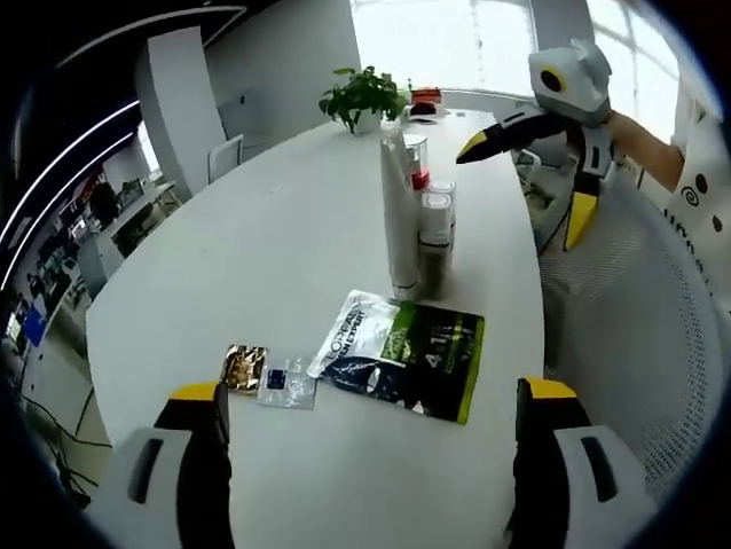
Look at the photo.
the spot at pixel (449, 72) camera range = 1580 millimetres
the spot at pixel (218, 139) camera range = 2115 millimetres
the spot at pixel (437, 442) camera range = 161 millimetres
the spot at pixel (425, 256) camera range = 226 millimetres
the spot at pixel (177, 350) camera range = 268 millimetres
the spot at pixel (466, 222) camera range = 366 millimetres
